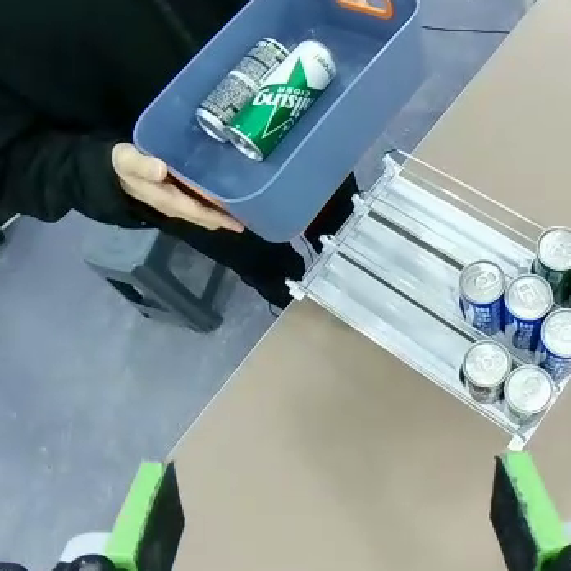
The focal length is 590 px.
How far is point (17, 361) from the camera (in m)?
2.02
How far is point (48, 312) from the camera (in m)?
2.06
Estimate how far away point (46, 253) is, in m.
2.17
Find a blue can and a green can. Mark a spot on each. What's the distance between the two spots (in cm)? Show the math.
Blue can: pixel (483, 279), depth: about 62.4 cm
Green can: pixel (296, 82), depth: about 57.1 cm
Offset across the image: about 28.0 cm
Depth offset = 62.4 - 57.1 = 5.3 cm
Straight-line distance = sqrt(offset across the image^2 + depth offset^2) = sqrt(28.0^2 + 5.3^2) = 28.5 cm
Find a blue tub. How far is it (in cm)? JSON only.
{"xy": [365, 20], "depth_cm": 60.8}
